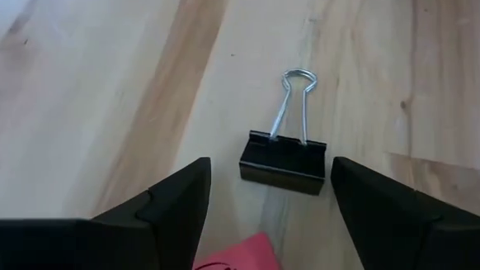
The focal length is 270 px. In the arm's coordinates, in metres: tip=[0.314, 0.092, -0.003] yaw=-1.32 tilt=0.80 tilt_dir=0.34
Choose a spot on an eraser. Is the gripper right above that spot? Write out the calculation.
Eraser: at (235, 255)
Spot straight below the gripper: (273, 170)
Offset right in the image ≈ -0.015 m
Offset up in the image ≈ -0.031 m
Image right, in the arm's axes = (cos(yaw), sin(yaw)) = (cos(-1.32), sin(-1.32)) = (0.248, -0.969)
Image up, in the arm's axes = (-sin(yaw), cos(yaw)) = (0.969, 0.248)
Move = offset right · image right + offset up · image up = -0.015 · (0.248, -0.969) + (-0.031) · (0.969, 0.248) = (-0.034, 0.007) m
Goal = tip + move = (0.314, 0.092) + (-0.034, 0.007) = (0.280, 0.099) m
Distance to move = √((-0.034)² + 0.007²) = 0.035 m
Lined up (within 0.02 m)? 0.035 ≥ 0.02, so no
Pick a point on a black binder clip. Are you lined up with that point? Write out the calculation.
Black binder clip: at (283, 158)
Spot straight below the gripper: (273, 170)
Offset right in the image ≈ 0.004 m
Offset up in the image ≈ 0.003 m
Image right, in the arm's axes = (cos(yaw), sin(yaw)) = (cos(-1.32), sin(-1.32)) = (0.248, -0.969)
Image up, in the arm's axes = (-sin(yaw), cos(yaw)) = (0.969, 0.248)
Move = offset right · image right + offset up · image up = 0.004 · (0.248, -0.969) + 0.003 · (0.969, 0.248) = (0.004, -0.003) m
Goal = tip + move = (0.314, 0.092) + (0.004, -0.003) = (0.318, 0.089) m
Distance to move = √(0.004² + (-0.003)²) = 0.005 m
Lined up (within 0.02 m)? 0.005 < 0.02, so yes
